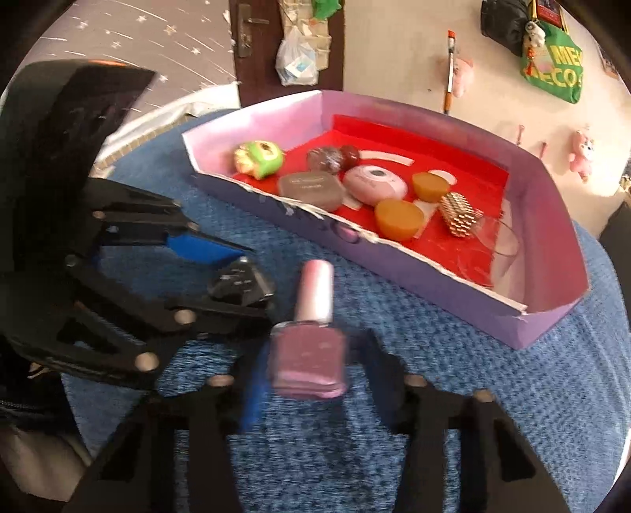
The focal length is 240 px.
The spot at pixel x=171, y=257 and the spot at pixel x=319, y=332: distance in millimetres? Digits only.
137
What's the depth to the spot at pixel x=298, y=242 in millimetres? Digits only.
172
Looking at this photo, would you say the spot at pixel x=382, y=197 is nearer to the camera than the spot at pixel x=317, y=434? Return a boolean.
False
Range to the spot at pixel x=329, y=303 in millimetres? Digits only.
125
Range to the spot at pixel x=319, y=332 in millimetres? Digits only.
109
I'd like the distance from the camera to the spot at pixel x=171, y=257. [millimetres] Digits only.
168
